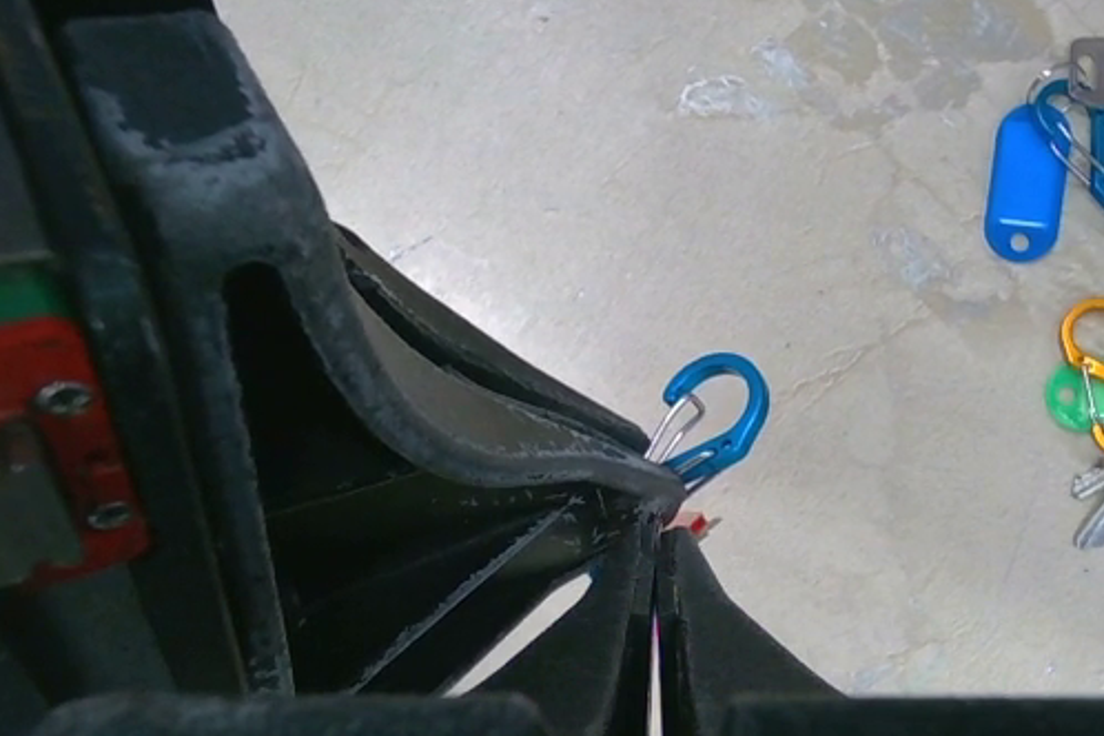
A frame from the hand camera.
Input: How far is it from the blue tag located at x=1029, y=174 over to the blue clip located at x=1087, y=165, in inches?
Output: I'd say 0.7 inches.
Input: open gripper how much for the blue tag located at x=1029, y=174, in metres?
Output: Around 0.022 metres across.
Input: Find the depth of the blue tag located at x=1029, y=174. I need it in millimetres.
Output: 265 millimetres or so.
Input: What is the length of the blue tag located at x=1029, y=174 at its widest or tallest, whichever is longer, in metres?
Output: My estimate is 0.043 metres.
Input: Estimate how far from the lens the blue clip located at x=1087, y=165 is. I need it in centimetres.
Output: I'd say 26.4 centimetres.
